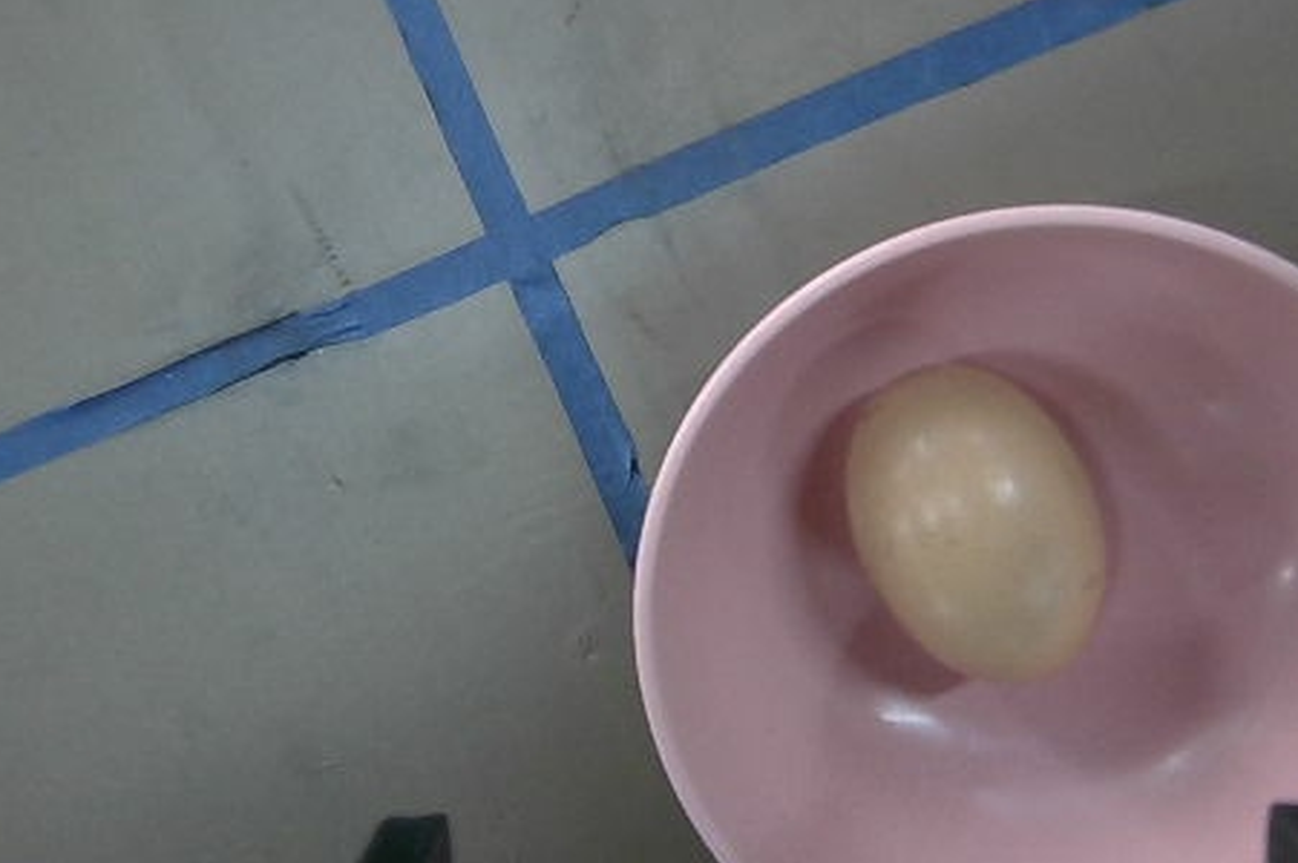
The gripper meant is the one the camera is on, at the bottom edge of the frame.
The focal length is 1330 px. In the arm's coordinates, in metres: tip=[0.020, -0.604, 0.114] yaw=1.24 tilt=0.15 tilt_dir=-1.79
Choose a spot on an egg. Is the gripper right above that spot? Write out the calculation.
Egg: at (971, 496)
Going straight down, the gripper lands at: (884, 592)
Error right in the picture ≈ 0.017 m
Error up in the picture ≈ 0.026 m
Picture right, in the arm's axes = (cos(yaw), sin(yaw)) = (cos(1.24), sin(1.24)) = (0.325, 0.946)
Picture up, in the arm's axes = (-sin(yaw), cos(yaw)) = (-0.946, 0.325)
Move = error right × picture right + error up × picture up = 0.017 × (0.325, 0.946) + 0.026 × (-0.946, 0.325) = (-0.019, 0.025) m
Goal = tip + move = (0.020, -0.604) + (-0.019, 0.025) = (0.001, -0.579) m
Length of the move = √((-0.019)² + 0.025²) = 0.031 m
Lined up (within 0.02 m)? 0.031 ≥ 0.02, so no
